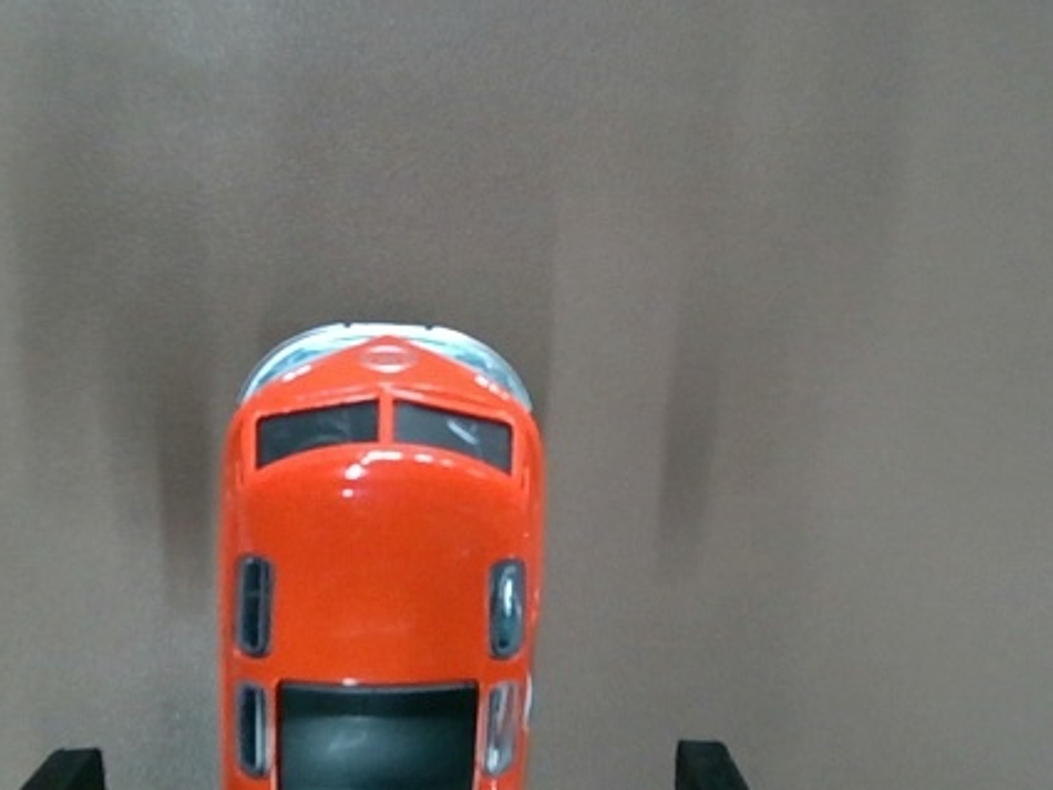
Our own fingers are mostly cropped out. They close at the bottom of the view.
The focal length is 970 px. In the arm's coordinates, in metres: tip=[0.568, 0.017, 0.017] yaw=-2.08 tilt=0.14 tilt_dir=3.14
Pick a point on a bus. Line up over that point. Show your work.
Bus: pixel (378, 667)
Where the gripper would land: (396, 764)
Offset right in the image ≈ -0.002 m
Offset up in the image ≈ 0.034 m
Image right, in the arm's axes = (cos(yaw), sin(yaw)) = (cos(-2.08), sin(-2.08)) = (-0.487, -0.873)
Image up, in the arm's axes = (-sin(yaw), cos(yaw)) = (0.873, -0.487)
Move = offset right × image right + offset up × image up = -0.002 × (-0.487, -0.873) + 0.034 × (0.873, -0.487) = (0.031, -0.015) m
Goal = tip + move = (0.568, 0.017) + (0.031, -0.015) = (0.599, 0.002) m
Distance to move = √(0.031² + (-0.015)²) = 0.034 m
Lined up before the move (within 0.02 m)? 0.034 ≥ 0.02, so no
